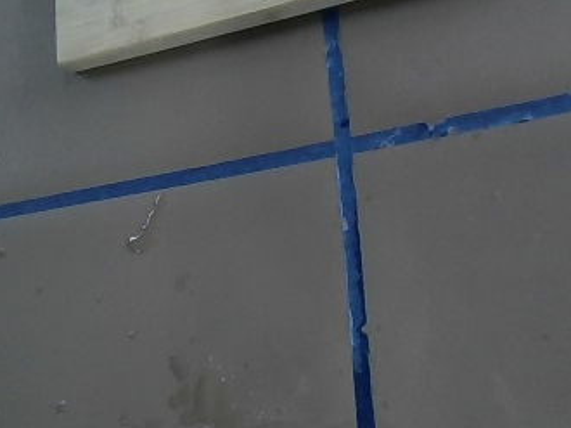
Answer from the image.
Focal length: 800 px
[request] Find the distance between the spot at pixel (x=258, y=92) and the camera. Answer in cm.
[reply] 48.3 centimetres.
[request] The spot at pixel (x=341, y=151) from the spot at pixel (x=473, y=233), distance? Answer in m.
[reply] 0.088 metres.
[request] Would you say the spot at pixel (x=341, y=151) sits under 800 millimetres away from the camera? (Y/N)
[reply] Y.
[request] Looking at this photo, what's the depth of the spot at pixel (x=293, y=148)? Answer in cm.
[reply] 46.8 centimetres.
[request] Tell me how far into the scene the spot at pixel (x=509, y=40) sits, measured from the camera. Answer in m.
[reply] 0.424 metres.
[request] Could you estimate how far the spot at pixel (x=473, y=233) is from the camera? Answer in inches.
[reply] 16.4 inches.
